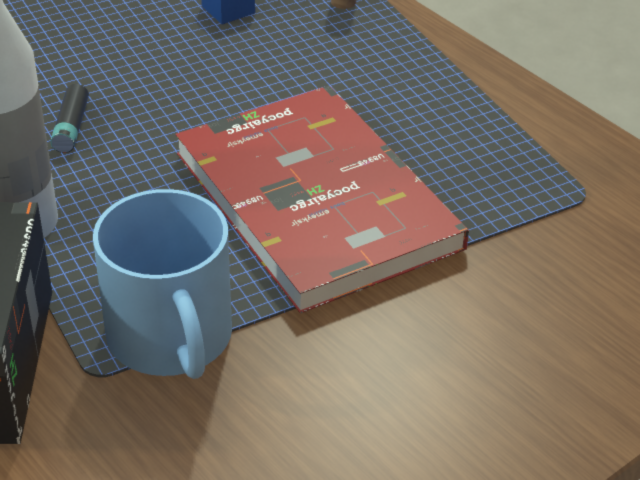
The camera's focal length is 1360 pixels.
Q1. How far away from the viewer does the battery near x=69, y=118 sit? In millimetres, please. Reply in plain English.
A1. It's 1032 mm away.

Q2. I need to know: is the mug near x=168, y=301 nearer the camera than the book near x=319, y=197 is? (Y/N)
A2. Y

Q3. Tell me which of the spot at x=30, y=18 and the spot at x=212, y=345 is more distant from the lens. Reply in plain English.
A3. The spot at x=30, y=18.

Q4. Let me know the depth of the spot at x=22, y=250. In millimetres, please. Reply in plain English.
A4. Roughly 828 mm.

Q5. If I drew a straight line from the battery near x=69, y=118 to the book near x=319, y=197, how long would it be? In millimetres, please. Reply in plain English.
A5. Best guess: 211 mm.

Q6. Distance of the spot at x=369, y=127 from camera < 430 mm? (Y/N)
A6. N

